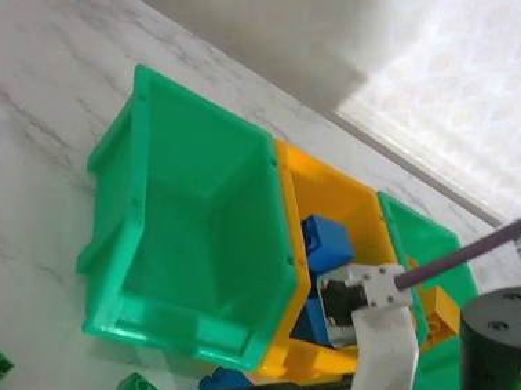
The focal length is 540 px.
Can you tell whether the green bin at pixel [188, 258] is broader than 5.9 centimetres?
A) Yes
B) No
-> A
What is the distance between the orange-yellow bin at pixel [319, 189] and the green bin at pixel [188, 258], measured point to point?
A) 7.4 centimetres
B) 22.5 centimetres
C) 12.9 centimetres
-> C
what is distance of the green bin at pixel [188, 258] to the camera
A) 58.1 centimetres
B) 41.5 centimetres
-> B
